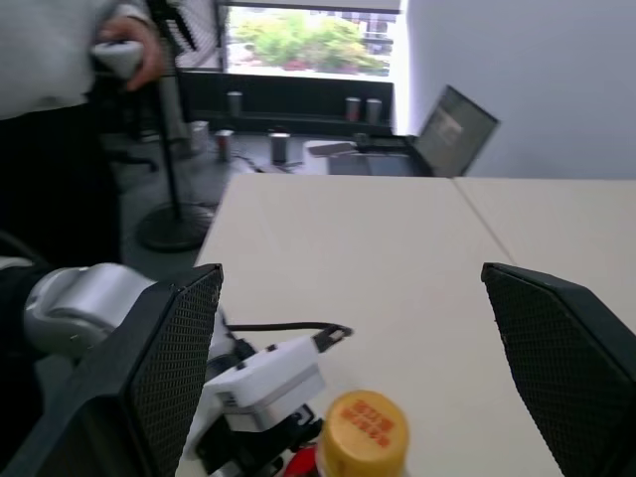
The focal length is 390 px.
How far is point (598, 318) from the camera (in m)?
0.068
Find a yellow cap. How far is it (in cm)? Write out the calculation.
Position in the image: (363, 433)
Opposite edges: (321, 433), (409, 433)
Apparent size = 409 - 321 = 88 px
Physical size ≈ 3.3 cm
Depth = focal length · physical size / apparent size = 390 · 3.3 / 88 = 14.6 cm
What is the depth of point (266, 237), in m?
0.487
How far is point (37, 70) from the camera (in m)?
0.537
